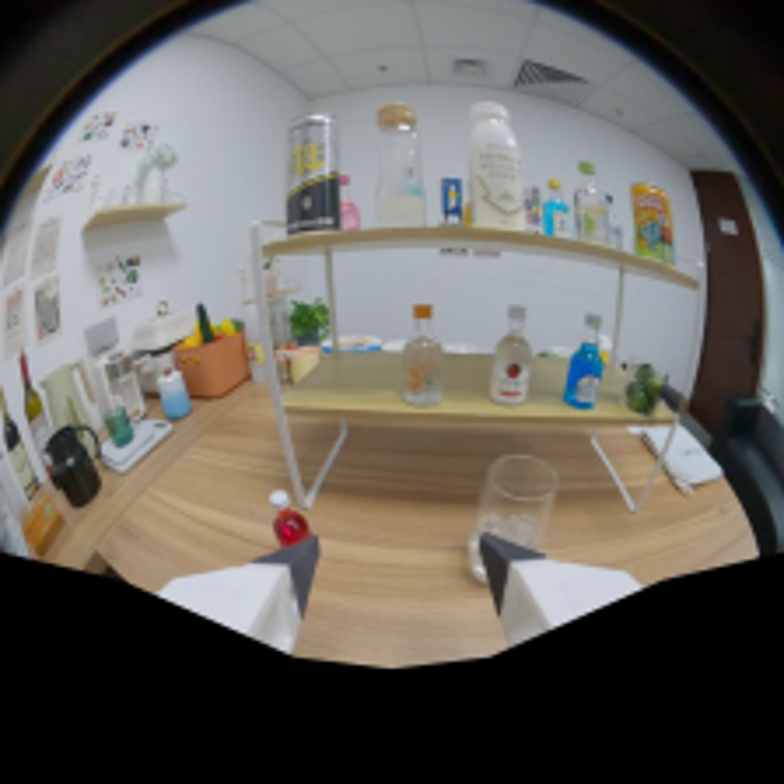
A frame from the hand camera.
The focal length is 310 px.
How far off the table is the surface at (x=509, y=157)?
0.404 metres
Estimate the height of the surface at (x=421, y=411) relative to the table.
0.158 metres
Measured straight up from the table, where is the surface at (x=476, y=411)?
0.160 metres
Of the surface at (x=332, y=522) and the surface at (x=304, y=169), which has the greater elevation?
the surface at (x=304, y=169)
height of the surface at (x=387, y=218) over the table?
0.339 metres
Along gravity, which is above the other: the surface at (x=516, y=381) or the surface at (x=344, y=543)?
the surface at (x=516, y=381)
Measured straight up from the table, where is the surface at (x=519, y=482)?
0.106 metres
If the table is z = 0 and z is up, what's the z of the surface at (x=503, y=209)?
0.349 metres
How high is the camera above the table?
0.299 metres
